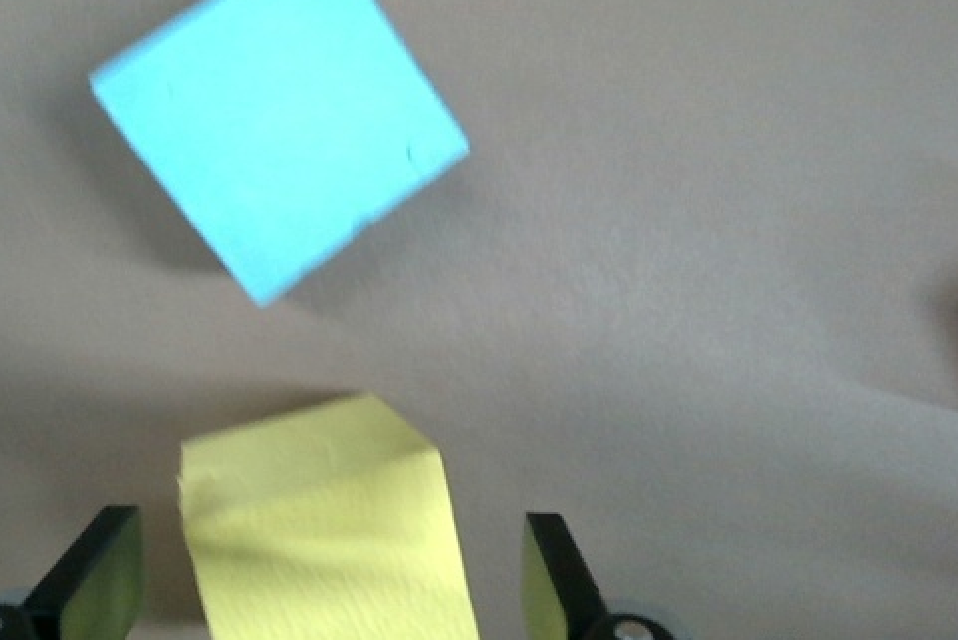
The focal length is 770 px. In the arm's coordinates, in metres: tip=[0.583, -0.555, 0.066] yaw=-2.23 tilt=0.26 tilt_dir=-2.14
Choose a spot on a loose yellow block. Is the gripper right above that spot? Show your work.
Loose yellow block: pixel (335, 579)
Going straight down, the gripper lands at: (323, 543)
Offset right in the image: about 0.003 m
Offset up in the image: about -0.008 m
Image right, in the arm's axes = (cos(yaw), sin(yaw)) = (cos(-2.23), sin(-2.23)) = (-0.612, -0.790)
Image up, in the arm's axes = (-sin(yaw), cos(yaw)) = (0.790, -0.612)
Move = offset right * image right + offset up * image up = 0.003 * (-0.612, -0.790) + (-0.008) * (0.790, -0.612) = (-0.008, 0.003) m
Goal = tip + move = (0.583, -0.555) + (-0.008, 0.003) = (0.575, -0.552) m
Distance to move = sqrt((-0.008)^2 + 0.003^2) = 0.009 m
Lined up (within 0.02 m)? 0.009 < 0.02, so yes
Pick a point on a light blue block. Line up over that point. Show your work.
Light blue block: pixel (281, 112)
Going straight down, the gripper lands at: (323, 543)
Offset right in the image: about -0.006 m
Offset up in the image: about 0.096 m
Image right, in the arm's axes = (cos(yaw), sin(yaw)) = (cos(-2.23), sin(-2.23)) = (-0.612, -0.790)
Image up, in the arm's axes = (-sin(yaw), cos(yaw)) = (0.790, -0.612)
Move = offset right * image right + offset up * image up = -0.006 * (-0.612, -0.790) + 0.096 * (0.790, -0.612) = (0.080, -0.054) m
Goal = tip + move = (0.583, -0.555) + (0.080, -0.054) = (0.663, -0.609) m
Distance to move = sqrt(0.080^2 + (-0.054)^2) = 0.097 m
Lined up before moving (within 0.02 m)? 0.097 >= 0.02, so no
